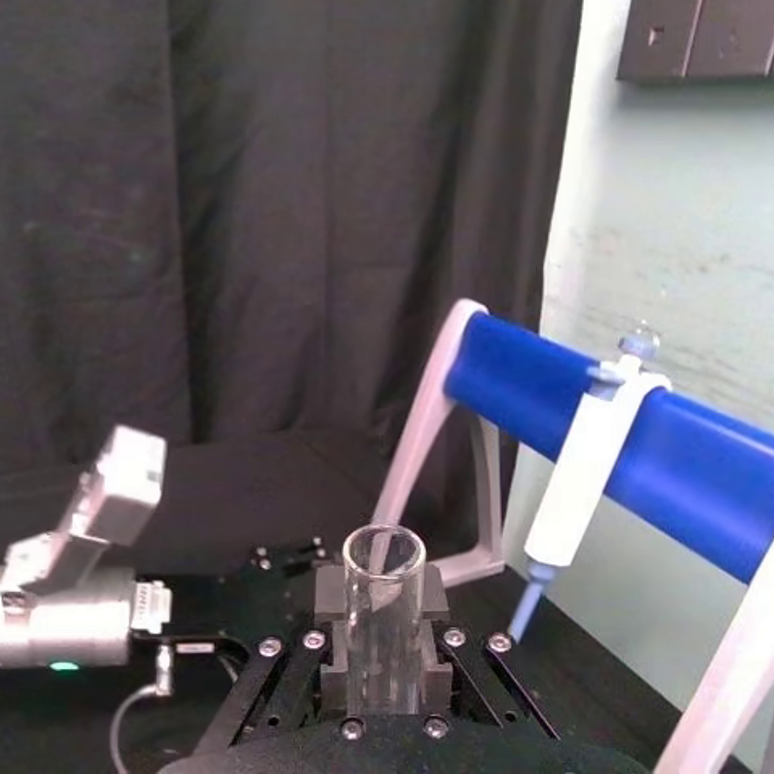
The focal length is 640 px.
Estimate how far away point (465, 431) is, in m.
0.94
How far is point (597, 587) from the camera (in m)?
0.91
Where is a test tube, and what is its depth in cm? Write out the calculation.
Pixel: (386, 557)
Endpoints: (347, 620), (420, 620)
Span in pixels = 420 - 347 = 73 px
Actual span: about 1.6 cm
Depth = focal length * actual span / span in pixels = 640 * 1.6 / 73 = 14.0 cm
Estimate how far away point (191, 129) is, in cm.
68.2
